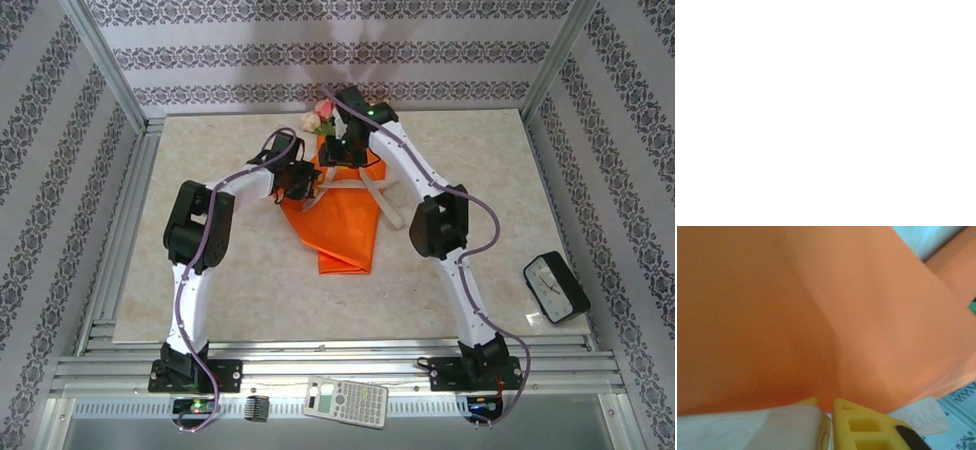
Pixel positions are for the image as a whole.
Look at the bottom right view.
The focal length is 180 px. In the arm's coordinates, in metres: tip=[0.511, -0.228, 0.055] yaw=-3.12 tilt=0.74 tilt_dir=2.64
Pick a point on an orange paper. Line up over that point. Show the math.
Orange paper: pixel (817, 310)
Going straight down, the gripper lands at: (813, 392)
Offset right in the image: about 0.014 m
Offset up in the image: about 0.042 m
Image right, in the arm's axes = (cos(yaw), sin(yaw)) = (cos(-3.12), sin(-3.12)) = (-1.000, -0.022)
Image up, in the arm's axes = (-sin(yaw), cos(yaw)) = (0.022, -1.000)
Move = offset right * image right + offset up * image up = 0.014 * (-1.000, -0.022) + 0.042 * (0.022, -1.000) = (-0.013, -0.042) m
Goal = tip + move = (0.511, -0.228) + (-0.013, -0.042) = (0.498, -0.270) m
Length of the move = sqrt((-0.013)^2 + (-0.042)^2) = 0.044 m
Lined up before the move (within 0.02 m)? 0.044 >= 0.02, so no
